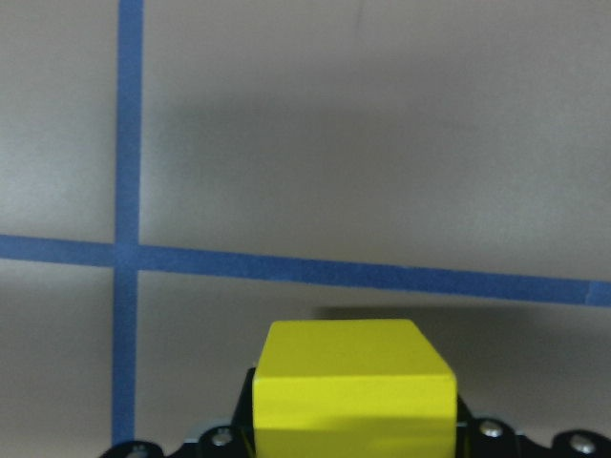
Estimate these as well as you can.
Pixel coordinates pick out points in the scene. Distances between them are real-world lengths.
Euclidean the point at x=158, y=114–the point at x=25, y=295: 9.5 cm
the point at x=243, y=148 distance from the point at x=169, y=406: 11.2 cm
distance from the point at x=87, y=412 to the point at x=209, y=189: 11.0 cm
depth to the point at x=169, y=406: 18.6 cm
